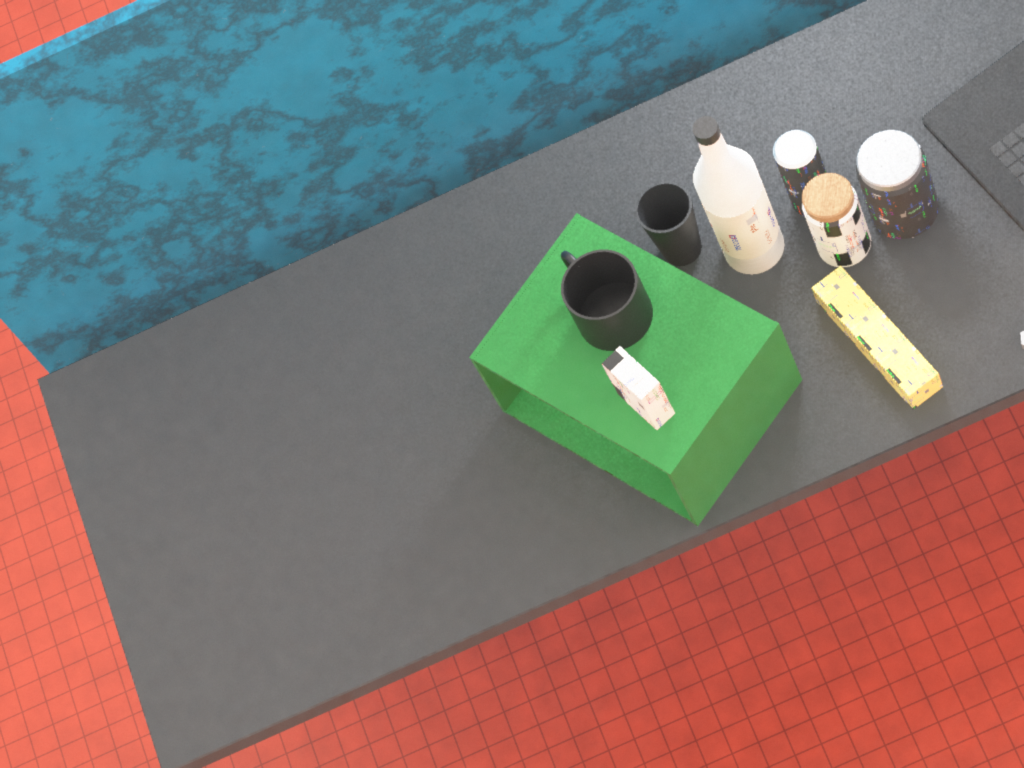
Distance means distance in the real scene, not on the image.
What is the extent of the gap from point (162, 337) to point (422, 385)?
14.50 inches

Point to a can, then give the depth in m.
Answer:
(797, 163), 3.847 m

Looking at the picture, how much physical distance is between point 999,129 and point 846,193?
0.249m

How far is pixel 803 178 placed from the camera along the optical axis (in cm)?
387.3

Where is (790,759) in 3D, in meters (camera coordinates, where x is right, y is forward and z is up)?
(0.405, 4.654, -0.546)

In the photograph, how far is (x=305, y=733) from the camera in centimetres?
487.1

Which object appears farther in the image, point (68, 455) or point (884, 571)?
point (884, 571)

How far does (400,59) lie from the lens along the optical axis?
3.981 meters

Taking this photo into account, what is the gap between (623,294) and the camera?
149.72 inches

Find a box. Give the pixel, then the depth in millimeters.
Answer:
(638, 388), 3651 millimeters

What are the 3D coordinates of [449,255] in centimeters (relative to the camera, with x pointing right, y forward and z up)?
(-8.0, 407.6, 16.4)

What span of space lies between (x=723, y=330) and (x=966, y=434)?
114.3 cm

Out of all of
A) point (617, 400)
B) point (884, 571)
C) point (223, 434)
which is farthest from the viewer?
point (884, 571)

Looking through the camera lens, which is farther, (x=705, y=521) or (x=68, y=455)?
(x=68, y=455)

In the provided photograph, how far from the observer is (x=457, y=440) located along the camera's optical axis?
3959mm

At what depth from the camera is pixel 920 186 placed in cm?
382.5

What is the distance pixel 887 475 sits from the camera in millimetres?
4806

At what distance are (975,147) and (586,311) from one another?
1.764 feet

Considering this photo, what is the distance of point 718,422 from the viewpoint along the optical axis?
12.241 feet
